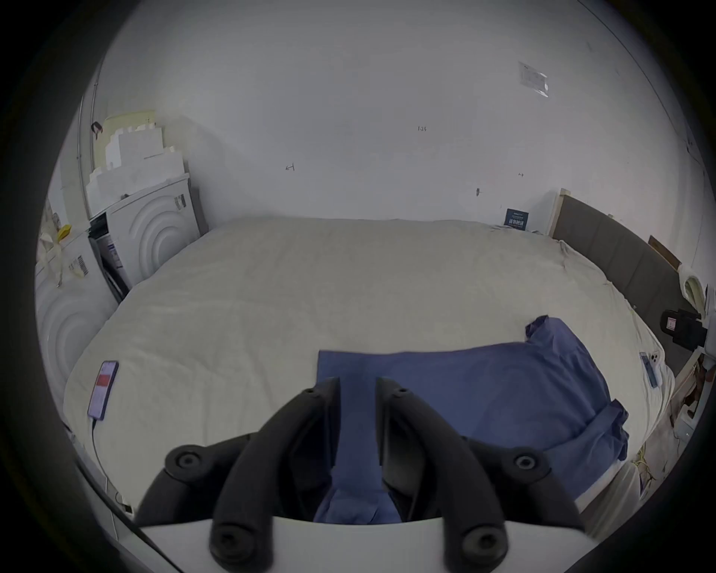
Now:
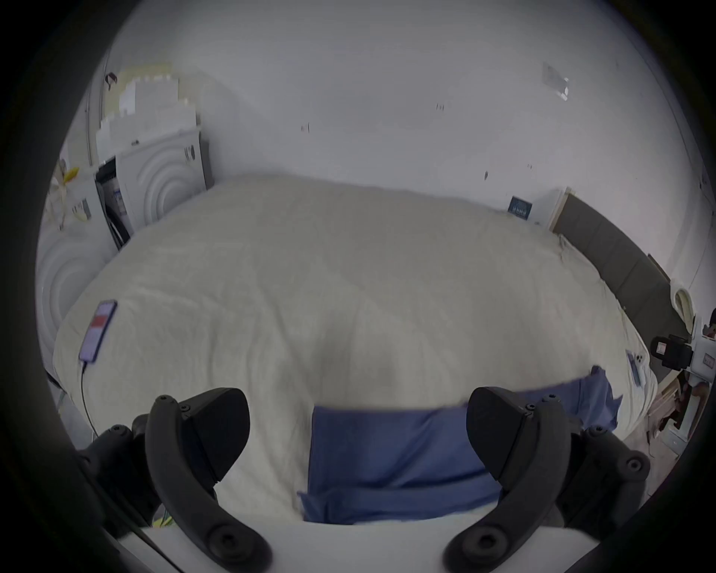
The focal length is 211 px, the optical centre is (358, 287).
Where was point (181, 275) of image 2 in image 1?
[175, 337]
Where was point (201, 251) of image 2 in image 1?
[193, 311]
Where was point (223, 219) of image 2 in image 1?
[213, 273]
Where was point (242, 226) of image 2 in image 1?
[231, 281]
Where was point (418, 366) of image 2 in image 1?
hidden
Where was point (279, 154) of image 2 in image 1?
[268, 196]
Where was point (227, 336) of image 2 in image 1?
[219, 403]
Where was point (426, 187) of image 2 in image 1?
[417, 213]
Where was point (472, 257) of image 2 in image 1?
[468, 289]
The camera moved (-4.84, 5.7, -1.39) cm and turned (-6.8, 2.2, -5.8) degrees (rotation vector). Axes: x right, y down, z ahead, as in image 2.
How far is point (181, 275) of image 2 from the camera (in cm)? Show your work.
Same point in image 1: (175, 337)
Lens distortion: too large to triangulate
Estimated depth ≈ 36.5 cm
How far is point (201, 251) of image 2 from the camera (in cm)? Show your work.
Same point in image 1: (193, 311)
Lens distortion: too large to triangulate
Estimated depth ≈ 42.9 cm
